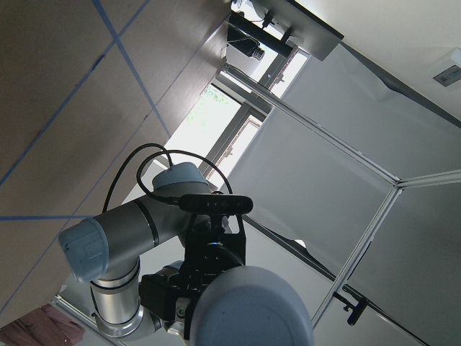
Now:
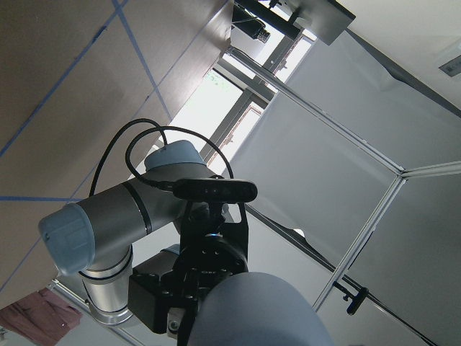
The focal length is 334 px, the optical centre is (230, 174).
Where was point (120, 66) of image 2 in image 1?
[119, 90]
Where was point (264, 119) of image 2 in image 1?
[263, 132]
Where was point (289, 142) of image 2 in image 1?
[287, 154]
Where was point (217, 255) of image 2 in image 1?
moved
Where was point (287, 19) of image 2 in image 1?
[279, 38]
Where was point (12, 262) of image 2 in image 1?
[16, 280]
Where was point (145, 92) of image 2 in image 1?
[144, 112]
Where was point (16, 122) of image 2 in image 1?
[21, 147]
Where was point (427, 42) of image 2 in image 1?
[420, 53]
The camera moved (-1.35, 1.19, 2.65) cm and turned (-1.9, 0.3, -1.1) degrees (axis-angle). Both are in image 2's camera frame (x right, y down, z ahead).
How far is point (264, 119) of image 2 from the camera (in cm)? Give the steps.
Same point in image 1: (263, 132)
Lens distortion: small
Corrected for the turn = (263, 132) rotated by (1.9, -0.3, 1.1) degrees = (262, 121)
Shift in x = 262 − 264 = -2 px, too small to triangulate
Depth ≈ 263.6 cm
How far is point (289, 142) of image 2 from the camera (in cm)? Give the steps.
Same point in image 1: (287, 154)
Lens distortion: small
Corrected for the turn = (287, 154) rotated by (1.9, -0.3, 1.1) degrees = (286, 144)
Shift in x = 286 − 289 = -3 px, too small to triangulate
Depth ≈ 264.0 cm
